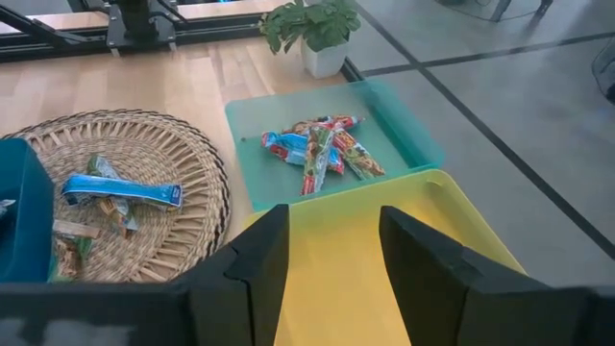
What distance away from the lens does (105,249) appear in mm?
351

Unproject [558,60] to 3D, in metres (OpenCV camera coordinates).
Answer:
(2.017, -0.893, 2.460)

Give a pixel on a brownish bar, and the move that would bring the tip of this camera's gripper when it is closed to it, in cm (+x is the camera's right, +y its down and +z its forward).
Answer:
(67, 244), offset (-26.4, 5.9, 21.7)

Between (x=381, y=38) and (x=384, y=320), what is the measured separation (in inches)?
100.24

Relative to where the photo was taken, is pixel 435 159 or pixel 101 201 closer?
pixel 101 201

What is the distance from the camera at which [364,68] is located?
218.9 centimetres

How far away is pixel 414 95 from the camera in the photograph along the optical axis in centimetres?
202.3

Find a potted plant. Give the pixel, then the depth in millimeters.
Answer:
[312,30], 516 millimeters

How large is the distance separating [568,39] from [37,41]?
3.614 meters

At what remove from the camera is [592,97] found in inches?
84.13

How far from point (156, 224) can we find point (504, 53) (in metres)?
2.942

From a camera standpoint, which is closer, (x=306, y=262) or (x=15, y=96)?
(x=306, y=262)

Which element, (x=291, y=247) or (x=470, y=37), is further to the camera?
(x=470, y=37)

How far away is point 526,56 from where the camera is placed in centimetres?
247.0

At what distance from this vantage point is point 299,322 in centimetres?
31.6

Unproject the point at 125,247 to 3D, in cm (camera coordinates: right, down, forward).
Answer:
(-20.8, 8.7, 35.4)

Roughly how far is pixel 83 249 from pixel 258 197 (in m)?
0.204

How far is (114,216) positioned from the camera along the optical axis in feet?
1.154

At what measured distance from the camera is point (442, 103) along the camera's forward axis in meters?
1.987
